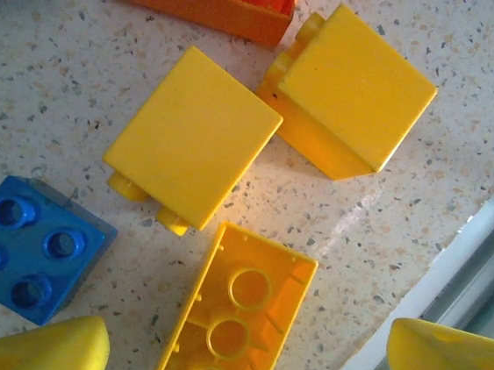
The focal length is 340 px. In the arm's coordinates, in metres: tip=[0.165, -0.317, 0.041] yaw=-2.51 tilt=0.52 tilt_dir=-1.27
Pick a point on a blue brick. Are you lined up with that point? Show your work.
Blue brick: pixel (27, 250)
Going straight down, the gripper lands at: (240, 322)
Offset right in the picture ≈ -0.060 m
Offset up in the picture ≈ 0.023 m
Picture right, in the arm's axes = (cos(yaw), sin(yaw)) = (cos(-2.51), sin(-2.51)) = (-0.807, -0.590)
Picture up, in the arm's axes = (-sin(yaw), cos(yaw)) = (0.590, -0.807)
Move = offset right × picture right + offset up × picture up = -0.060 × (-0.807, -0.590) + 0.023 × (0.590, -0.807) = (0.062, 0.017) m
Target = tip + move = (0.165, -0.317) + (0.062, 0.017) = (0.227, -0.300) m
Distance to move = √(0.062² + 0.017²) = 0.064 m
Lined up (within 0.02 m)? 0.064 ≥ 0.02, so no
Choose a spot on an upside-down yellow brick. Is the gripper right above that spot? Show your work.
Upside-down yellow brick: pixel (229, 342)
Going straight down, the gripper lands at: (240, 322)
Offset right in the picture ≈ -0.003 m
Offset up in the picture ≈ -0.006 m
Picture right, in the arm's axes = (cos(yaw), sin(yaw)) = (cos(-2.51), sin(-2.51)) = (-0.807, -0.590)
Picture up, in the arm's axes = (-sin(yaw), cos(yaw)) = (0.590, -0.807)
Move = offset right × picture right + offset up × picture up = -0.003 × (-0.807, -0.590) + (-0.006) × (0.590, -0.807) = (-0.001, 0.007) m
Target = tip + move = (0.165, -0.317) + (-0.001, 0.007) = (0.164, -0.310) m
Distance to move = √((-0.001)² + 0.007²) = 0.007 m
Lined up (within 0.02 m)? 0.007 < 0.02, so yes
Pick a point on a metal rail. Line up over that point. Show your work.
Metal rail: pixel (487, 255)
Going straight down, the gripper lands at: (240, 322)
Offset right in the picture ≈ 0.105 m
Offset up in the picture ≈ 0.016 m
Picture right, in the arm's axes = (cos(yaw), sin(yaw)) = (cos(-2.51), sin(-2.51)) = (-0.807, -0.590)
Picture up, in the arm's axes = (-sin(yaw), cos(yaw)) = (0.590, -0.807)
Move = offset right × picture right + offset up × picture up = 0.105 × (-0.807, -0.590) + 0.016 × (0.590, -0.807) = (-0.075, -0.075) m
Target = tip + move = (0.165, -0.317) + (-0.075, -0.075) = (0.090, -0.392) m
Distance to move = √((-0.075)² + (-0.075)²) = 0.106 m
Lined up before moving (within 0.02 m)? 0.106 ≥ 0.02, so no
